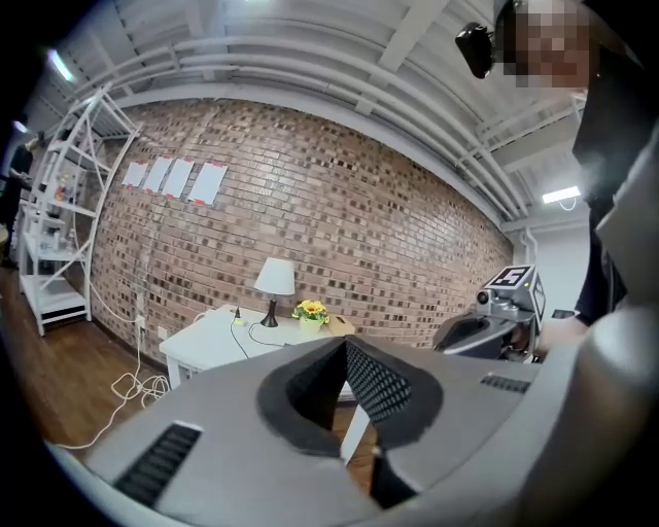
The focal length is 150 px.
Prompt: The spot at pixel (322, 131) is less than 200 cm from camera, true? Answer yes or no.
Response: Yes.

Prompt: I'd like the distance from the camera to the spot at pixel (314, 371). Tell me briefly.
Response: Looks like 6.8 cm.

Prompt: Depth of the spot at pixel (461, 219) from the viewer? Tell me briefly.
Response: I'd say 148.7 cm.

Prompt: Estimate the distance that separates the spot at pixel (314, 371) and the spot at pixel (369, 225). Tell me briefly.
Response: roughly 114.4 cm

